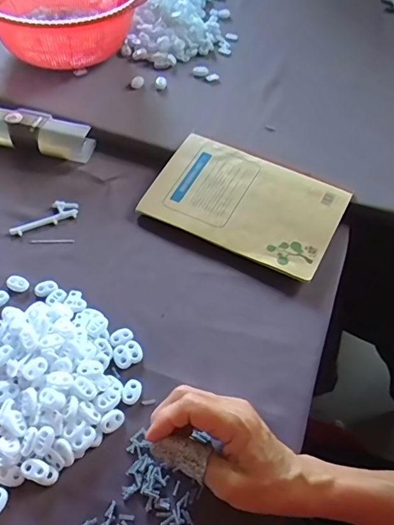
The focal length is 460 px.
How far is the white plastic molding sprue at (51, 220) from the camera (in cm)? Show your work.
Edge pixels: (8, 230), (78, 206)
True size ≈ 8.4 cm
Size in pixels = √((78 − 8)² + (230 − 206)²) = 74 px
Distance from the camera = focal length × true size ÷ size in pixels = 460 × 8.4 ÷ 74 = 52.2 cm
